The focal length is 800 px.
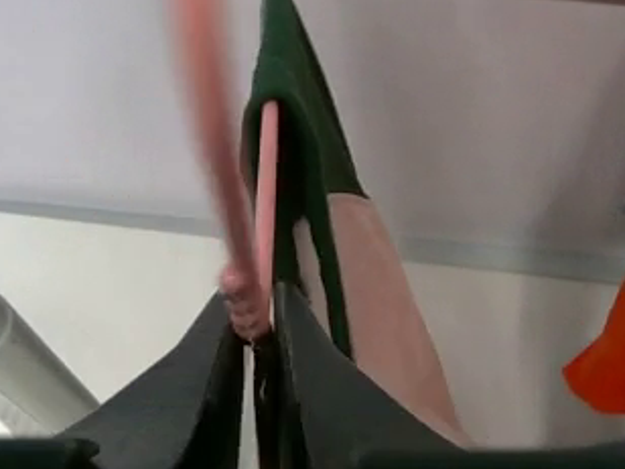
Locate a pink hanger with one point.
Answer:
[189, 13]

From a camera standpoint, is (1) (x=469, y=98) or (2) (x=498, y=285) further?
(2) (x=498, y=285)

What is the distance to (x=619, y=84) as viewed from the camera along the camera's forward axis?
0.466 m

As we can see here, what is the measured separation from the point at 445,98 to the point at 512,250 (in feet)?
0.593

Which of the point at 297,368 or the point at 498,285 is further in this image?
the point at 498,285

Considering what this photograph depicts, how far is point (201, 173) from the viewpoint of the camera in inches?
24.67

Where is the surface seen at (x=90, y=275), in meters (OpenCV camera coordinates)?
(-0.193, 0.035, 0.680)

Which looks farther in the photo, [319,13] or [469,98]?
[469,98]

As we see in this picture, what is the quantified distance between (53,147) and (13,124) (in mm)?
36

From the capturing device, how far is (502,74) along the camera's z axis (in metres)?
0.474

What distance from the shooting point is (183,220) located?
69.5cm

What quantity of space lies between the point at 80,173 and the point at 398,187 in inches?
10.61

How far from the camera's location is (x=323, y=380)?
0.321 feet

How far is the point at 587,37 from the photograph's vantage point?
17.31 inches

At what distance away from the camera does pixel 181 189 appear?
656 mm

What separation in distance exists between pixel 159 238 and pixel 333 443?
0.628m

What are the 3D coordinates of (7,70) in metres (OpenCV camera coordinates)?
(-0.220, -0.118, 0.554)

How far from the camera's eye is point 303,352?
0.354 feet

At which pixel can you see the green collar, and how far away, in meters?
(297, 124), 0.197 meters
